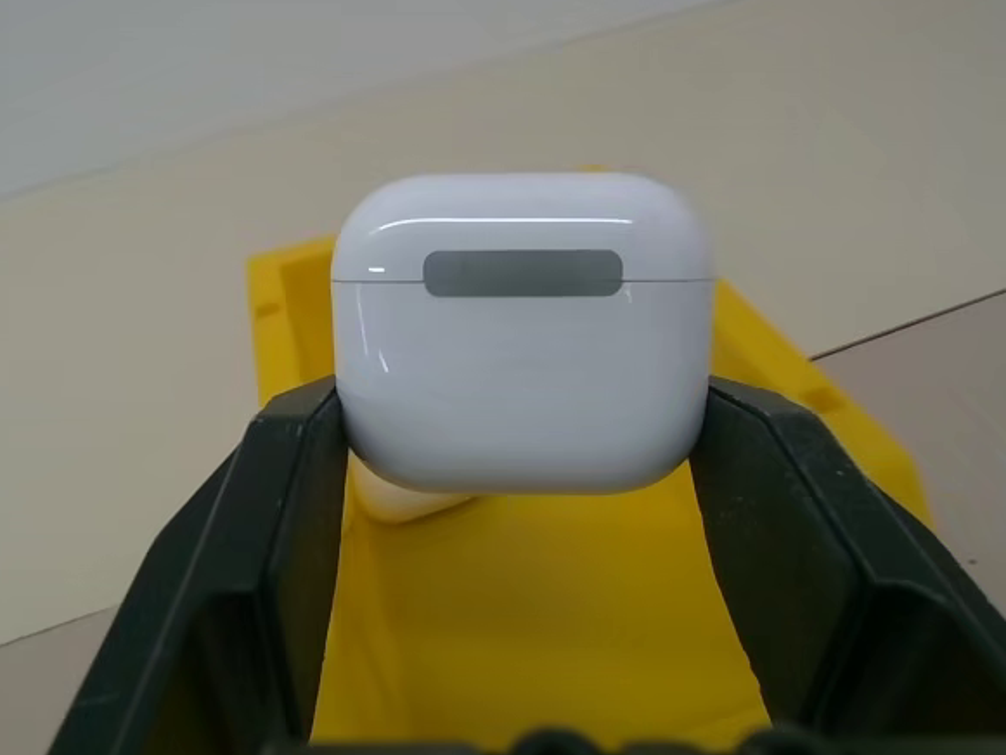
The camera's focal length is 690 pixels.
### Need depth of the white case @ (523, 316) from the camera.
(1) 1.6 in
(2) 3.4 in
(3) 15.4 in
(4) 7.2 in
(2) 3.4 in

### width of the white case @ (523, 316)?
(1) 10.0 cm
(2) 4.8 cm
(2) 4.8 cm

